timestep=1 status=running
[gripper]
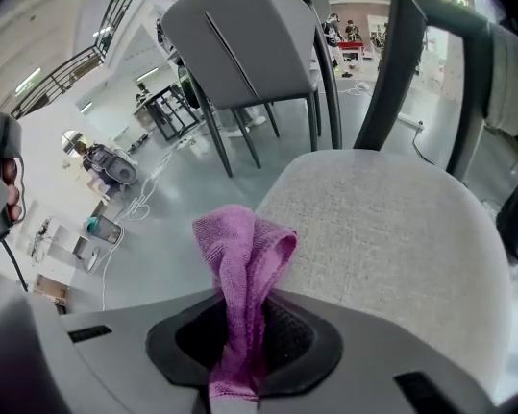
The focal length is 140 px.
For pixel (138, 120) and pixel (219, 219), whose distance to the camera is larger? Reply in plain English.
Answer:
pixel (138, 120)
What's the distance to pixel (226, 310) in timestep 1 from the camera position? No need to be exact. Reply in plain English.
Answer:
About 8 centimeters from the camera.
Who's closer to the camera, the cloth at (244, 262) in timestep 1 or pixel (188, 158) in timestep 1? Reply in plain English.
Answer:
The cloth at (244, 262) in timestep 1 is closest.
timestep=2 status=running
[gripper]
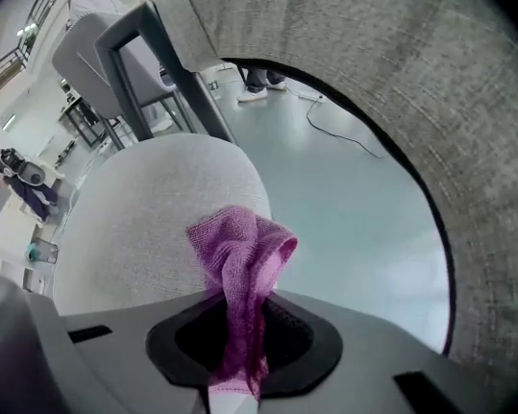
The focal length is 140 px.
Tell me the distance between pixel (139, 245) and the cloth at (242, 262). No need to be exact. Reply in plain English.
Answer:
12 centimeters
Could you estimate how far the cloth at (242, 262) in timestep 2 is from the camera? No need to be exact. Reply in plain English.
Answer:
Estimated at 8 centimeters.
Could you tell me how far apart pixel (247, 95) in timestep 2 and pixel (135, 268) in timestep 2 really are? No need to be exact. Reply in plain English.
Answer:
It's about 151 centimeters.
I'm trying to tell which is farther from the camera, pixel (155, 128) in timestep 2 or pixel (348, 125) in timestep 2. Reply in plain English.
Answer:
Pixel (155, 128) in timestep 2 lies farther out.
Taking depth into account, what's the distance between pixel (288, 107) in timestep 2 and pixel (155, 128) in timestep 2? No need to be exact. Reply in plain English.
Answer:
I get 114 centimeters.
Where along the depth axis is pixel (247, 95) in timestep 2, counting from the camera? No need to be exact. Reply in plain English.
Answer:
The camera is 115 centimeters from pixel (247, 95) in timestep 2.
